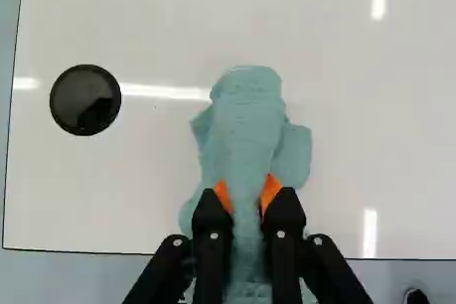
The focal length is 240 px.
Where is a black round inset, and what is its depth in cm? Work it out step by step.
Location: (84, 97)
Edges: (50, 100), (120, 100)
Size in the image = 120 − 50 = 70 px
Physical size ≈ 8.9 cm
Distance from the camera = focal length × physical size ÷ size in the image = 240 × 8.9 ÷ 70 = 30.5 cm
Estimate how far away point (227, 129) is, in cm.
15.0
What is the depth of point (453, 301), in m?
1.062
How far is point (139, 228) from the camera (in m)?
0.284
